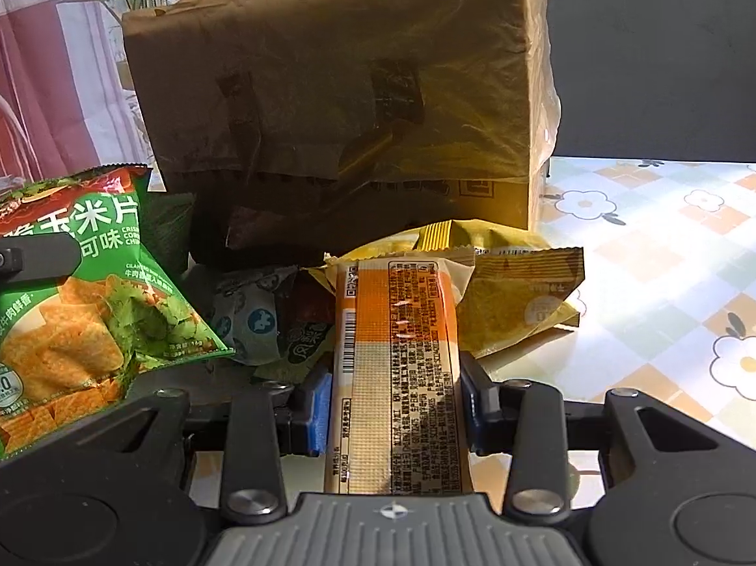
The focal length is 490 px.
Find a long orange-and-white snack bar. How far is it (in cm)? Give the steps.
Position in the image: (397, 367)
Opposite edges: (334, 376), (459, 376)
Size in the image = 459 − 334 = 125 px
Actual size ≈ 3.0 cm
Distance from the camera = focal length × actual size / size in the image = 490 × 3.0 / 125 = 11.8 cm
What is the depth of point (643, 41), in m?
1.288
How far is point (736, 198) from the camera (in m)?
0.389
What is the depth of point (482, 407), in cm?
9.7
